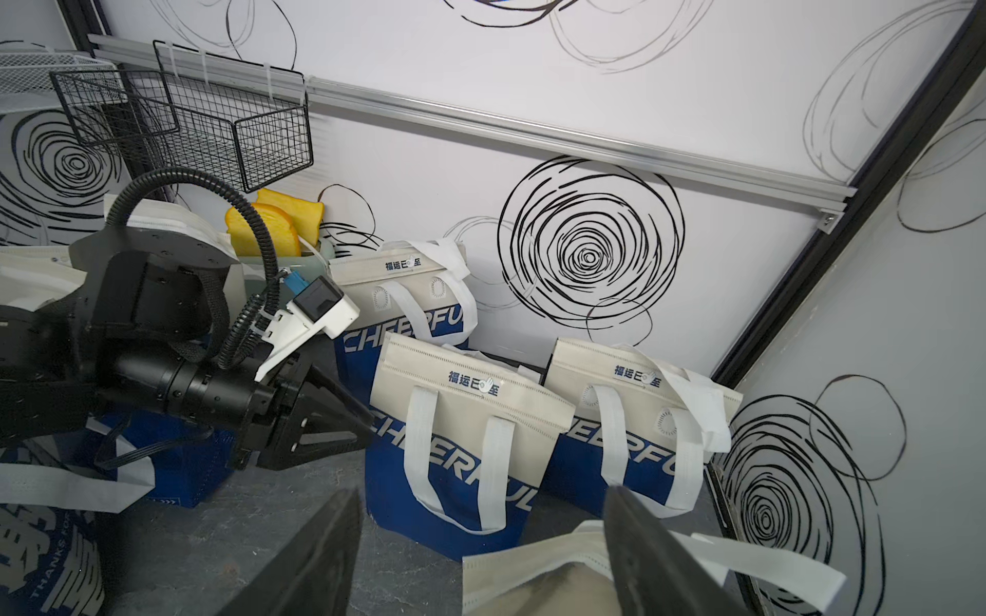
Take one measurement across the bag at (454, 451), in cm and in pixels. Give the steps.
Physical size ≈ 16.8 cm
Opposite edges: (378, 418), (538, 489)
Size in the image = sqrt((538 - 378)^2 + (489 - 418)^2) = 175 px
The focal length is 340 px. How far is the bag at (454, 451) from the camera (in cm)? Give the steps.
Depth = focal length * physical size / size in the image = 340 * 16.8 / 175 = 32.6 cm
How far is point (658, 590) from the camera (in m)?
0.068
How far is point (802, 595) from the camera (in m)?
0.142
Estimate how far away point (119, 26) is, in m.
0.591
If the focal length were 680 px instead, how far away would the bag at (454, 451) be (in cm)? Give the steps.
Depth = focal length * physical size / size in the image = 680 * 16.8 / 175 = 65.3 cm
